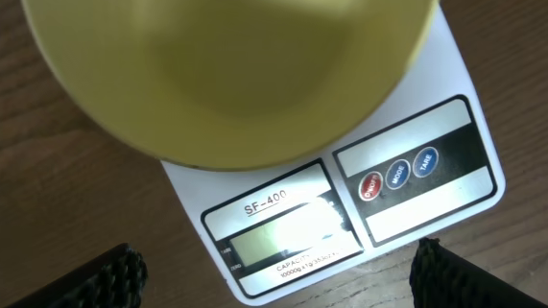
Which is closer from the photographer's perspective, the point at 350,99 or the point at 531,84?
the point at 350,99

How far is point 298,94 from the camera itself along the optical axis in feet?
0.42

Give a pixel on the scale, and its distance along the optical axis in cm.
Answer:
[439,85], 14.4 cm

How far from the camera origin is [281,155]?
0.09 m

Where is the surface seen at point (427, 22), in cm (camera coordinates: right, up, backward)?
(4.2, 3.6, -8.4)

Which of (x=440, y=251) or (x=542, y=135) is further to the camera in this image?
(x=542, y=135)

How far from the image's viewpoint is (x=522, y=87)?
0.16m

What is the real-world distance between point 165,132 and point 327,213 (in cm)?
9.0

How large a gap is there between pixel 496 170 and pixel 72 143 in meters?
0.23

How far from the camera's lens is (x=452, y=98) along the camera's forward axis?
14.4cm

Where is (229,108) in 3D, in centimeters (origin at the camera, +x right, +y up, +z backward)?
(-1.8, 1.9, -13.1)

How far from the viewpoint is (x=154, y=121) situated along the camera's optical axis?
4.16 inches

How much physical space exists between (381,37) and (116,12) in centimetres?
9.8

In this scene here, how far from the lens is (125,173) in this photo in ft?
0.59

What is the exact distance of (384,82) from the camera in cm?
9.3

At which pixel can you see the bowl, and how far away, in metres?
(229, 66), 0.133 metres

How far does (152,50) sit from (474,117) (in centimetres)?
14.9

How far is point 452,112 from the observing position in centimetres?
14.6

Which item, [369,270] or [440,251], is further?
[369,270]
